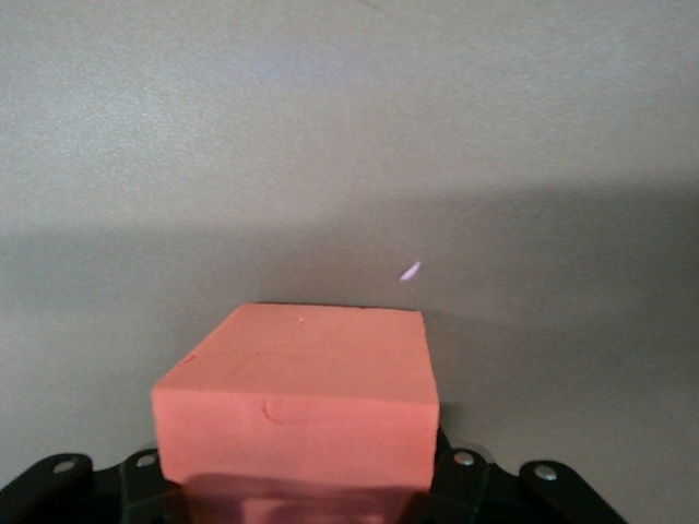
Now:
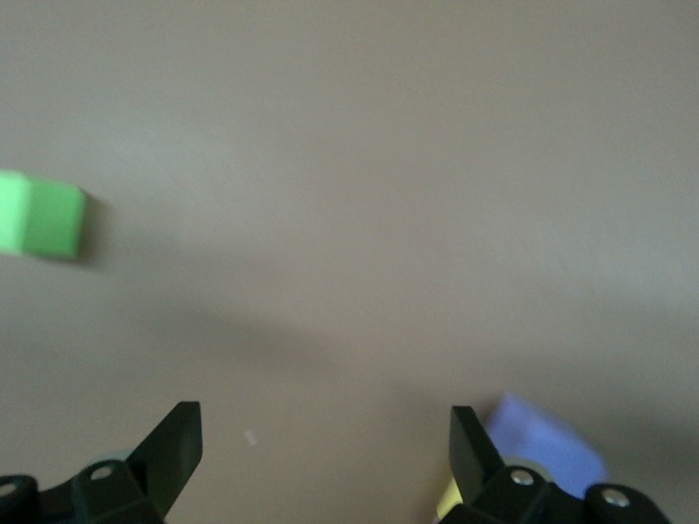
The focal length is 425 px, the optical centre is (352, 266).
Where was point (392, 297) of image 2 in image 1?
out of view
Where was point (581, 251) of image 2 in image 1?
out of view
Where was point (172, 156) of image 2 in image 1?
out of view
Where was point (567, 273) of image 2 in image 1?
out of view
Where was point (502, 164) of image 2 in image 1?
out of view
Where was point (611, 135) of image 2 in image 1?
out of view
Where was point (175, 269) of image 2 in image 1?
out of view
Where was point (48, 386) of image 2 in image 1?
out of view
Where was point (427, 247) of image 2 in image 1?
out of view
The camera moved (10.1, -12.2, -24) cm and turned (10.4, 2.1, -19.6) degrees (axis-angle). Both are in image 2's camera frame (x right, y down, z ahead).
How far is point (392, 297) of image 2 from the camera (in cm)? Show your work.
Match in image 1: out of view, so can't triangulate
Depth ≈ 36.8 cm
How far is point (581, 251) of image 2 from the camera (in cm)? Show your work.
Match in image 1: out of view, so can't triangulate
Depth ≈ 35.5 cm
